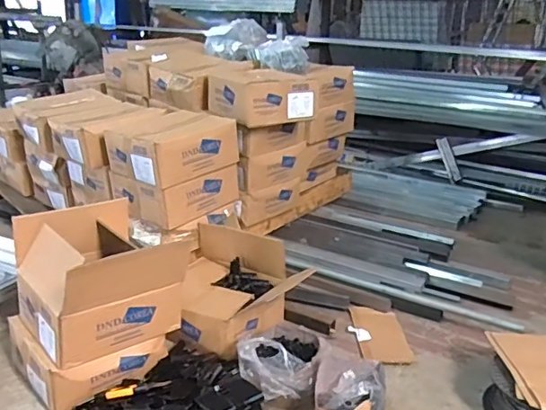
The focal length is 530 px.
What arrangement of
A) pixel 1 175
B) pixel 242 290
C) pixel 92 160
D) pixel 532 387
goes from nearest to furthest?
pixel 532 387
pixel 242 290
pixel 92 160
pixel 1 175

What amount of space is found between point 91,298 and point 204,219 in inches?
21.59

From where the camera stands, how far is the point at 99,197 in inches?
69.92

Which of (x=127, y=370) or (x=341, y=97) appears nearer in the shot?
(x=127, y=370)

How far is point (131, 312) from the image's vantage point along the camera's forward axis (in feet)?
4.061

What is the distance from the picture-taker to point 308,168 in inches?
81.68

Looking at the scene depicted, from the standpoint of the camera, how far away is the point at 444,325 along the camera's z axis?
1604mm

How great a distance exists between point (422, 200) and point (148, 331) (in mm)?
1699

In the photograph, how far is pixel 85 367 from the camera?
1.192 meters

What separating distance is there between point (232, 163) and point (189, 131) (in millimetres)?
211

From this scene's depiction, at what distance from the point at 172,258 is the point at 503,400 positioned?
0.847 m

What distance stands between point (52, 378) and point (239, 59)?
141.4cm

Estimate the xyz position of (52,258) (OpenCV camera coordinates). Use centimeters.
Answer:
(-49.6, 12.0, 119.2)

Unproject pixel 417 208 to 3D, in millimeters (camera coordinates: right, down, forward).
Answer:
(688, 15, 2528)

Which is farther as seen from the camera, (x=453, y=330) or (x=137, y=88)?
(x=137, y=88)

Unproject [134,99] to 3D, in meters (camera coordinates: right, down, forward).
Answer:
(-0.539, -0.410, 2.060)

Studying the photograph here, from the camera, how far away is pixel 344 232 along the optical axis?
2.088m

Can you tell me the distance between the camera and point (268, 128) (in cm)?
176.7

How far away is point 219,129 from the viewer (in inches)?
62.39

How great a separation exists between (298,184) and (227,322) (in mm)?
765

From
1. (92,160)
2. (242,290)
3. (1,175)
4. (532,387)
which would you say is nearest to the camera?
(532,387)

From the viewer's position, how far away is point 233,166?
168.4 cm
